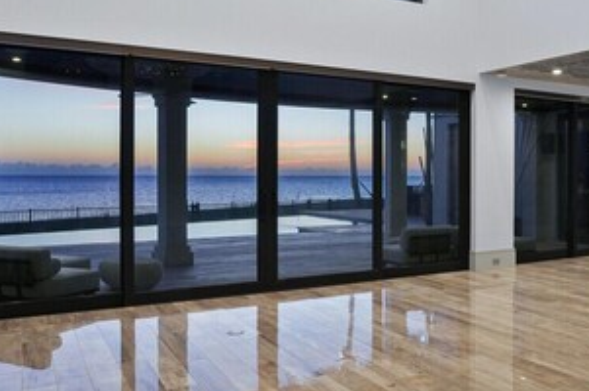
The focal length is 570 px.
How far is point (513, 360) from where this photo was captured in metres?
4.12

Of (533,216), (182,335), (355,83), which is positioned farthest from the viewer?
(533,216)

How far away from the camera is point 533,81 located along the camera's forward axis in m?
8.47

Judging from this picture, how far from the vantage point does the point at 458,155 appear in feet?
26.9

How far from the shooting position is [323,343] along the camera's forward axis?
4.81 metres

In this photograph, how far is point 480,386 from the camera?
12.0 feet

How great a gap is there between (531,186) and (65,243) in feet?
22.0

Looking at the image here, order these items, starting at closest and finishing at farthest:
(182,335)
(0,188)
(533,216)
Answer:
(182,335) < (0,188) < (533,216)

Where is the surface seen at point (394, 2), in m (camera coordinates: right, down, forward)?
(1.37, -2.60, 7.50)

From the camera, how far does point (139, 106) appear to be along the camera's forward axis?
21.2 feet

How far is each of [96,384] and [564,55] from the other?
5.91 metres

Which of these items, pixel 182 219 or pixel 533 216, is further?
pixel 533 216

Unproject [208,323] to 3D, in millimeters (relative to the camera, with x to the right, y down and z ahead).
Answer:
(-737, 1173, 5603)

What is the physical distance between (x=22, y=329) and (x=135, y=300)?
1.08 meters

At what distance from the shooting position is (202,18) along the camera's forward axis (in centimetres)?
659

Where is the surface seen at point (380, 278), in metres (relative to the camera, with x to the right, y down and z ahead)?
(1.18, 1.09, 7.57)

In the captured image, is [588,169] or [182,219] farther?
[588,169]

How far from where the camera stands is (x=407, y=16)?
7.59 m

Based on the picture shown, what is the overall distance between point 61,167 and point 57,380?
9.16 ft

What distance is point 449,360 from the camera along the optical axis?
4.19 m

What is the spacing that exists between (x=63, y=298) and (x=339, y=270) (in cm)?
307

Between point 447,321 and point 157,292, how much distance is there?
310cm

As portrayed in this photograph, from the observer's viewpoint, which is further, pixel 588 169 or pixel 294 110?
pixel 588 169
